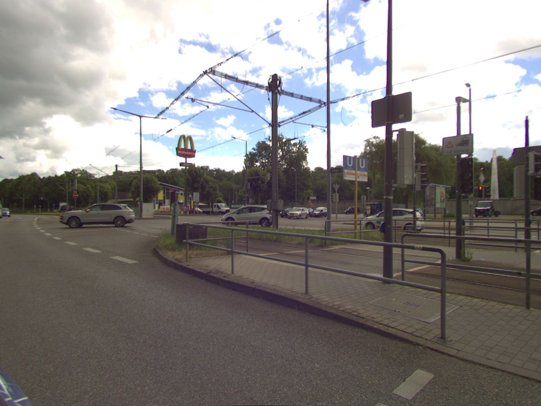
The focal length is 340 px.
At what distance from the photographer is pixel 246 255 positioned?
932cm

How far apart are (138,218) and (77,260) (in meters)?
15.4

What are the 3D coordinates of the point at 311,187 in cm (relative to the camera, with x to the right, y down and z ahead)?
(853, -306, 7129)

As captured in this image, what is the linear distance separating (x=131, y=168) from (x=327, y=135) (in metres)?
41.8

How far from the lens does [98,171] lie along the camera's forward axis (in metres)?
46.3

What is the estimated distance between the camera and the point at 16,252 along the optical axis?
11.3m

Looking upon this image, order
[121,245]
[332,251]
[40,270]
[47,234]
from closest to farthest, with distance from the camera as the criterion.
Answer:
[40,270]
[332,251]
[121,245]
[47,234]

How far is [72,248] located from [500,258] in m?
14.0

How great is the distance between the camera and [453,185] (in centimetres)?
5521

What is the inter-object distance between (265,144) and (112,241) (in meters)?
61.3

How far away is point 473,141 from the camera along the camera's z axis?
858 cm

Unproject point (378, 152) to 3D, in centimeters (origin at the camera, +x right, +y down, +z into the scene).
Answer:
(1824, -834, 5775)

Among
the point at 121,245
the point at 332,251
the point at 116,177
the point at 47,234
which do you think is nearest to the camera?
the point at 332,251

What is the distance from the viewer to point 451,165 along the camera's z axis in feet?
180

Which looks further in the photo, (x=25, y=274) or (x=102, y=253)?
(x=102, y=253)

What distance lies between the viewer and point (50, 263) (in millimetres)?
9197

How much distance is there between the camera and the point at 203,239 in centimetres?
1043

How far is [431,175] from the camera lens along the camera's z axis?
54.2 meters

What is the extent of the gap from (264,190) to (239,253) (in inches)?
2063

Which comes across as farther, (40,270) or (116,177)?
(116,177)

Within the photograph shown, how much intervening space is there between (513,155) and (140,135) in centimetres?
3466

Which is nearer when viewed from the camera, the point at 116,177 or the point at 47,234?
the point at 47,234

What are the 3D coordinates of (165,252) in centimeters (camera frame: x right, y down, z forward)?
(-301, 139, 958)
